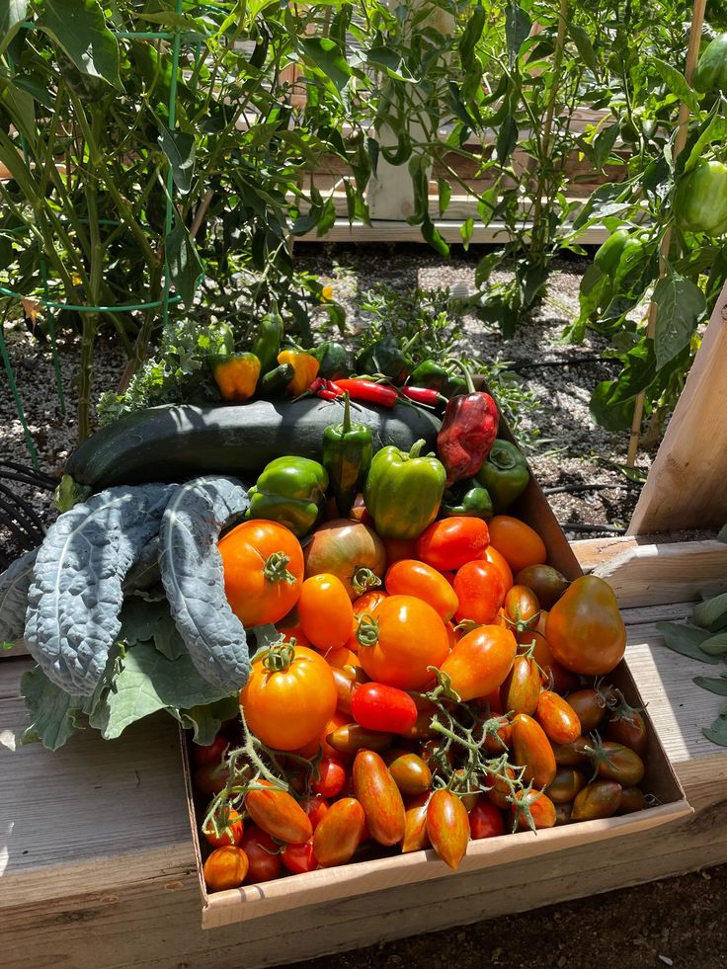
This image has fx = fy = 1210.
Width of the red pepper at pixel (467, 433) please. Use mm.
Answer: Best guess: 49 mm.
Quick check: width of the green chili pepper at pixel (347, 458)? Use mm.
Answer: I'd estimate 42 mm.
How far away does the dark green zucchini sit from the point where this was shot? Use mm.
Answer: I'd say 1056 mm.
